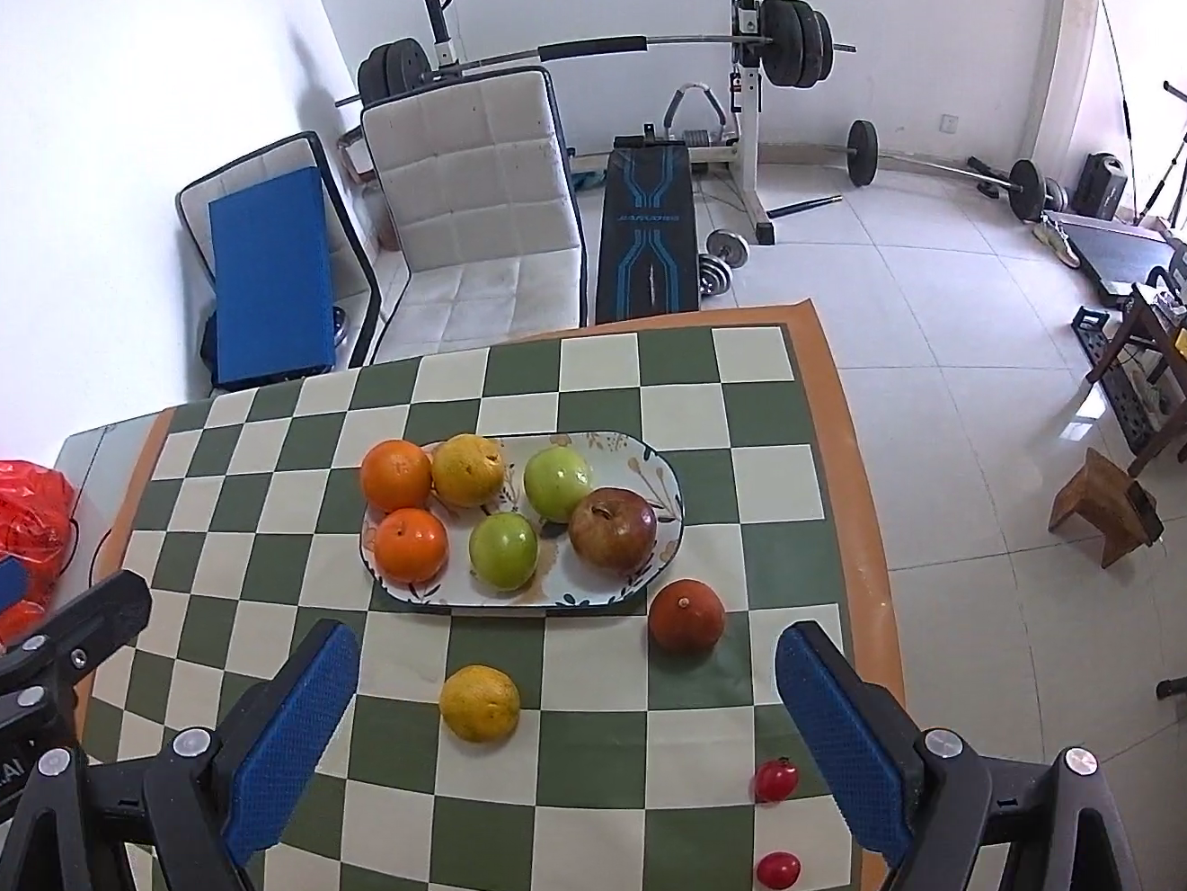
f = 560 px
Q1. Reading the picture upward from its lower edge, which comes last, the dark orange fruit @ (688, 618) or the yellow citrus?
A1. the yellow citrus

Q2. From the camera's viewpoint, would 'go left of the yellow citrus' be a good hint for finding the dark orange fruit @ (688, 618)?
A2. no

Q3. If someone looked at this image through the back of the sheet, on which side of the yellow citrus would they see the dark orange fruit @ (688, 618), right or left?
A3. left

